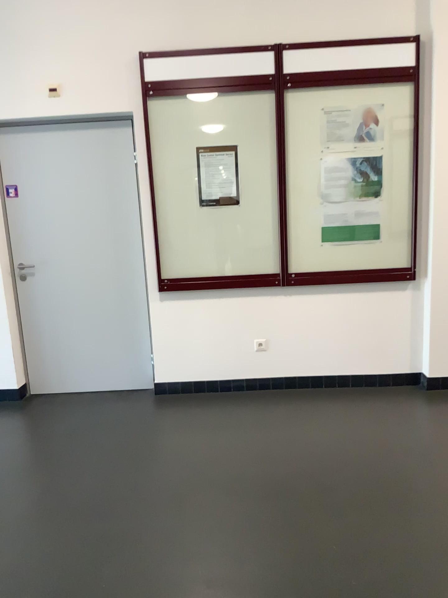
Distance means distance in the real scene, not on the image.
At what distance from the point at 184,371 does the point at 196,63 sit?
216 centimetres

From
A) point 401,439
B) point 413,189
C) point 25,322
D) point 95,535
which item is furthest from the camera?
point 25,322

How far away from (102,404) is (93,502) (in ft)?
4.17

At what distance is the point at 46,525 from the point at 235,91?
109 inches

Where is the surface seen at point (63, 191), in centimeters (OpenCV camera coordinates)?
(-118, -77, 362)

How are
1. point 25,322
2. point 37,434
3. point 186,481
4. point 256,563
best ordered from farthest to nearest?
1. point 25,322
2. point 37,434
3. point 186,481
4. point 256,563

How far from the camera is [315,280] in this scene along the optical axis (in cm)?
358

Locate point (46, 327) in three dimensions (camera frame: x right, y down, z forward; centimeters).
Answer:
(-136, 23, 381)

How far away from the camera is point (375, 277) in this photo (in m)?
3.57

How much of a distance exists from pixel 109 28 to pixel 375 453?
10.3 feet

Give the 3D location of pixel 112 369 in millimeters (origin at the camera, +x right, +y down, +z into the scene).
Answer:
(-876, 557, 3869)

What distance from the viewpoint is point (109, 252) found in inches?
146

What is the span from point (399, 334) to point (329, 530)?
1.88 m

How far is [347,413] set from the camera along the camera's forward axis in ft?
10.7

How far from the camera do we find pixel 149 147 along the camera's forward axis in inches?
134

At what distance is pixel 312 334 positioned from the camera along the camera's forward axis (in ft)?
12.1

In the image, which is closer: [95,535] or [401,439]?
[95,535]

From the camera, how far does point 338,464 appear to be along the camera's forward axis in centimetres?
265

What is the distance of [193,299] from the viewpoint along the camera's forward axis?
143 inches

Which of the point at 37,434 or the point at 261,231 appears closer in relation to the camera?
the point at 37,434

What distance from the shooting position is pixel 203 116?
3.38 metres

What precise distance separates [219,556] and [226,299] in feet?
6.32
